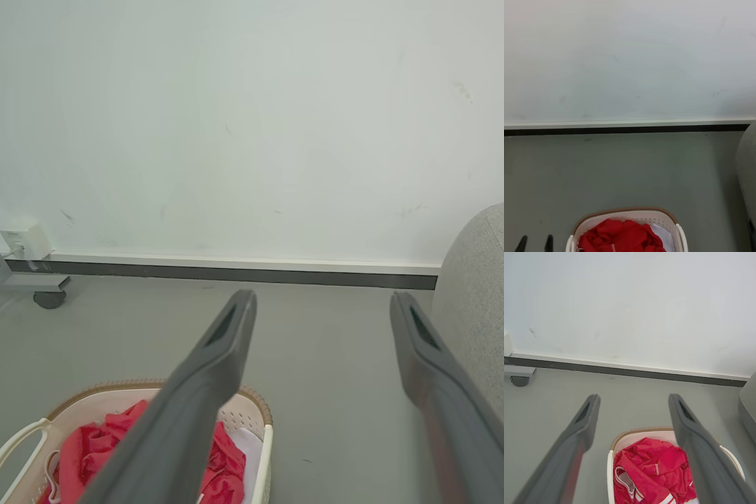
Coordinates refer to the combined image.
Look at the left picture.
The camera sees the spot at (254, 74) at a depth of 639mm.
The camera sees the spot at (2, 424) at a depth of 671mm.
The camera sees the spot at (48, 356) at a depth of 804mm.
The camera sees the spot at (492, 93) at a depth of 513mm.
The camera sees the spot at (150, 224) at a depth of 903mm.
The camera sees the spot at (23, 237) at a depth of 994mm.
